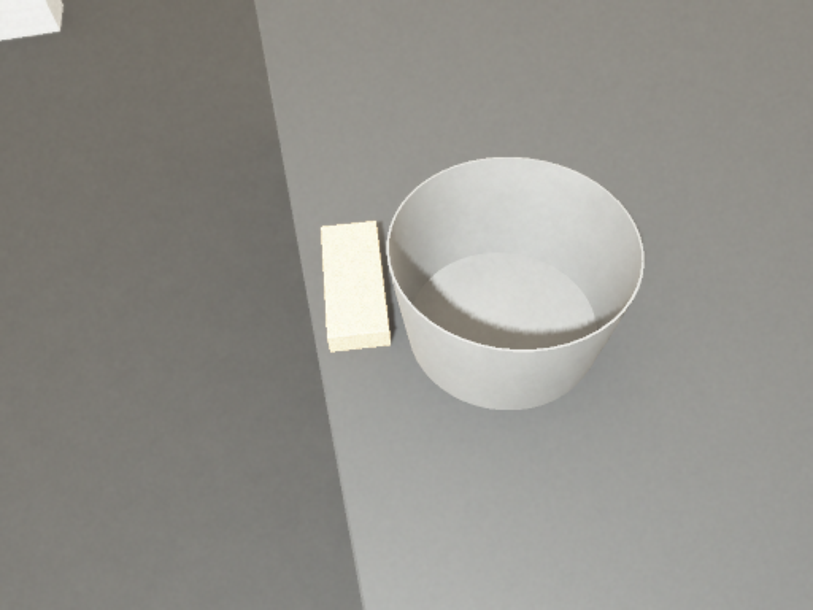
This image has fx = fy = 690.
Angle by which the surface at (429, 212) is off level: 84°
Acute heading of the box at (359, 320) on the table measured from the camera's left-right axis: 83°
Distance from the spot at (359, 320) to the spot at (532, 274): 17.0 cm
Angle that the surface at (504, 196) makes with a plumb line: 7°
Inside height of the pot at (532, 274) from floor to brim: 10.7 cm
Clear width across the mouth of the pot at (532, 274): 19.0 cm
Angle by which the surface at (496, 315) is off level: 0°
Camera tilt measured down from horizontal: 54°
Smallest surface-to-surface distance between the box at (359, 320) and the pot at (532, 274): 1.4 cm
